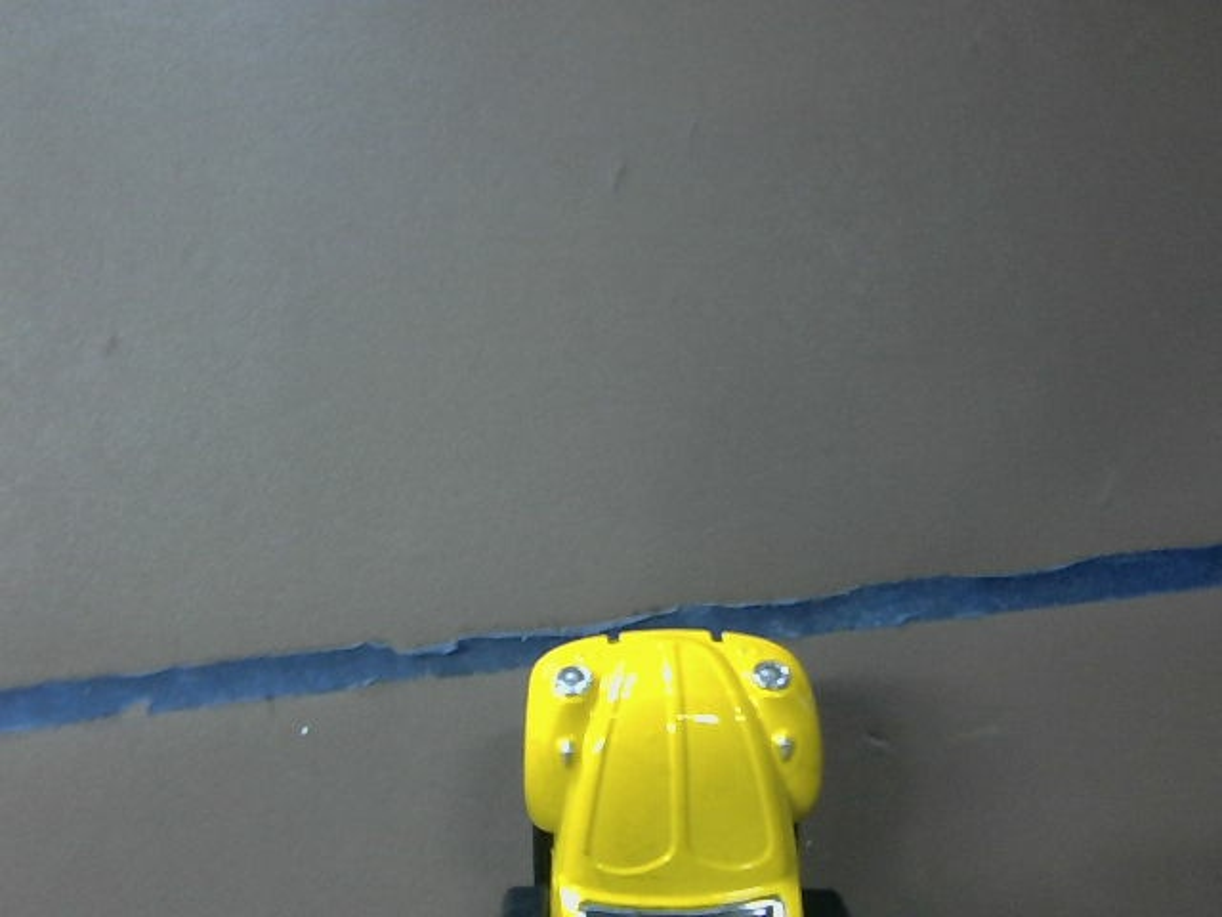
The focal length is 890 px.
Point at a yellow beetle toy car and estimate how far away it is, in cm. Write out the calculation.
Location: (671, 784)
Endpoints: (524, 773), (820, 773)
Apparent span = 820 − 524 = 296 px
True span ≈ 4.8 cm
Distance = focal length × true span / apparent span = 890 × 4.8 / 296 = 14.4 cm
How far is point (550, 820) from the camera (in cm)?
14.3
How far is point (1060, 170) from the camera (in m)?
0.210
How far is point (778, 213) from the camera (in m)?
0.209
